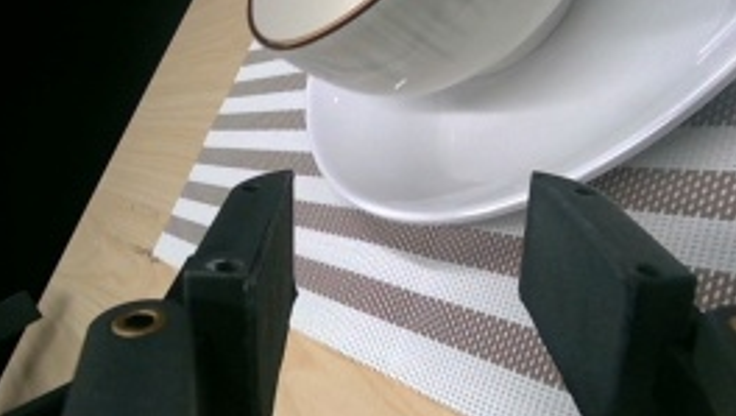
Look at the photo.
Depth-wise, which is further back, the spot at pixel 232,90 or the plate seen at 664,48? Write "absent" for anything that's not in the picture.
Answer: the spot at pixel 232,90
